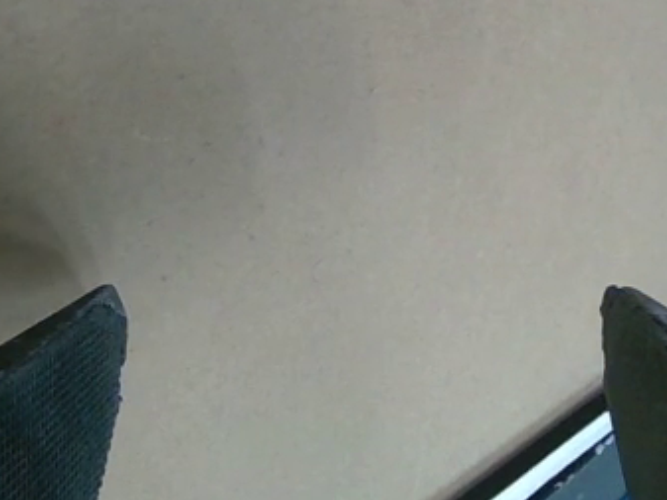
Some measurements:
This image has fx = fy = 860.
The actual distance between the point at column 64, row 382 and the point at column 632, row 309 is close to 8.4 cm.
From the lens, the point at column 78, row 165 is about 15.8 cm away.
The actual distance between the point at column 305, row 163 and the point at column 246, row 443 is close to 7.7 cm.
